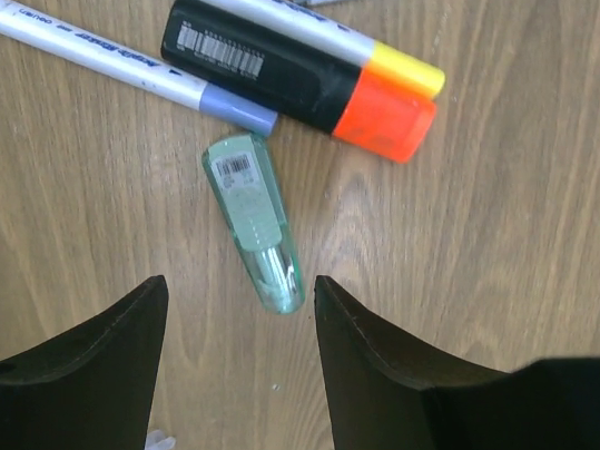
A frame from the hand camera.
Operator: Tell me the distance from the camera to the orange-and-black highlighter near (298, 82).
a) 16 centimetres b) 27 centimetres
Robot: a)
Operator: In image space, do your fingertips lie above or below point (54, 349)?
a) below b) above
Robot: b)
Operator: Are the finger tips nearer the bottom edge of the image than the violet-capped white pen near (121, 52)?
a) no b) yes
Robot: b)
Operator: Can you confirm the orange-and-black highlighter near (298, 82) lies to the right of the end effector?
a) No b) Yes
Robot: b)
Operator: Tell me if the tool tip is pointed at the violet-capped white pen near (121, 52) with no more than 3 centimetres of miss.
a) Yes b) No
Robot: b)
